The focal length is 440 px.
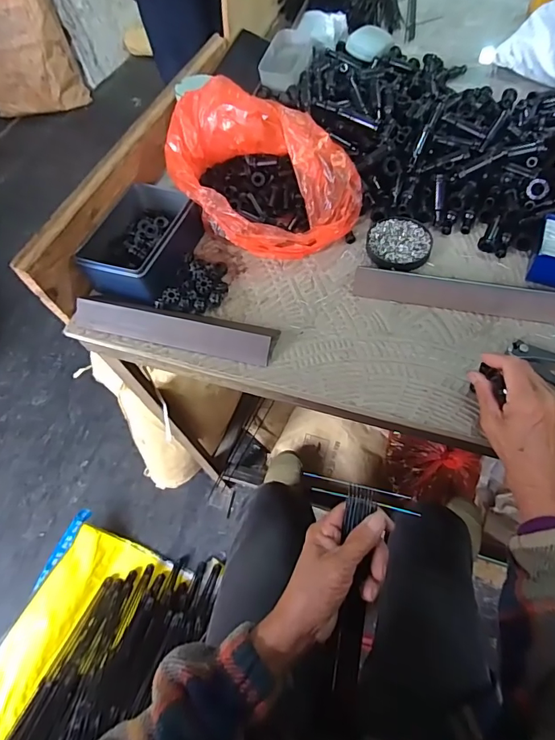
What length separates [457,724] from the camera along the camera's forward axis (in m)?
0.465

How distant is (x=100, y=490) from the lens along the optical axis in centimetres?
132.9

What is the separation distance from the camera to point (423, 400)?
0.453 metres

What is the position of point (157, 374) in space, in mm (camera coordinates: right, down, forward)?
(-208, 2, 807)

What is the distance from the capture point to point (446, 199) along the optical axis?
22.12 inches

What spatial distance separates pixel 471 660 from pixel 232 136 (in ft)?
2.260

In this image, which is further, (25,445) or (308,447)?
(25,445)

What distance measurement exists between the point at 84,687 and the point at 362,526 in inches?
39.70

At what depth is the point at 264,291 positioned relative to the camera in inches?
21.82

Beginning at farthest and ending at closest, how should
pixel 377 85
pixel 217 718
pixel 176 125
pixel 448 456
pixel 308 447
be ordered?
pixel 308 447 > pixel 448 456 > pixel 377 85 > pixel 176 125 > pixel 217 718

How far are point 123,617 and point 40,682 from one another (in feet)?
0.741

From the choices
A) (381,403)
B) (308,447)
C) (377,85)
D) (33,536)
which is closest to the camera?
(381,403)

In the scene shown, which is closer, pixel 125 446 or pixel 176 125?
pixel 176 125

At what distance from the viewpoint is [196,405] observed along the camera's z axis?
85.8 cm

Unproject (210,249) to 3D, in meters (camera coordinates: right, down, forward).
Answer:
(-0.088, -0.167, 0.599)

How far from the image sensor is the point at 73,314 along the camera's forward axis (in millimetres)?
565

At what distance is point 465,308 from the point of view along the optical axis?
1.651 ft

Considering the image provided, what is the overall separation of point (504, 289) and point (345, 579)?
362 millimetres

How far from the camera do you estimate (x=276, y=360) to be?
1.637 feet

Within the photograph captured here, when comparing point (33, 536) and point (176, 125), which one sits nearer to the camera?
point (176, 125)

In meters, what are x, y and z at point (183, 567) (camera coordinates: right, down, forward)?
(-0.229, 0.490, 1.184)

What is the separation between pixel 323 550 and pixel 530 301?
0.361 meters

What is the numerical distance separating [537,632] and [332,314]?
35.6 cm
